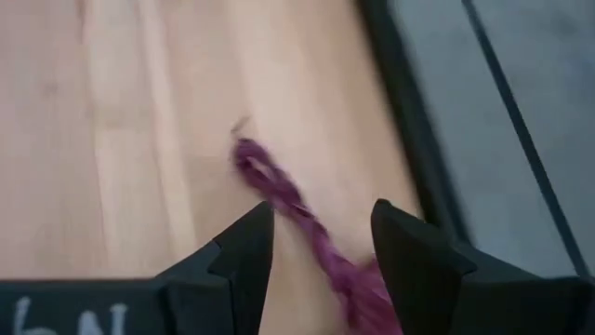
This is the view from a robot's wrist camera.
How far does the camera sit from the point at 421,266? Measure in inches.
About 2.9in

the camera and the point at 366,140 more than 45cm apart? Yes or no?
No

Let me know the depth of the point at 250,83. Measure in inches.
About 8.2in

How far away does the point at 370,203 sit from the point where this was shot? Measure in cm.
About 20.4cm

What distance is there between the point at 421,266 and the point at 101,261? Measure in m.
About 0.163m

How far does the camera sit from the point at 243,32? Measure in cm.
About 21.6cm

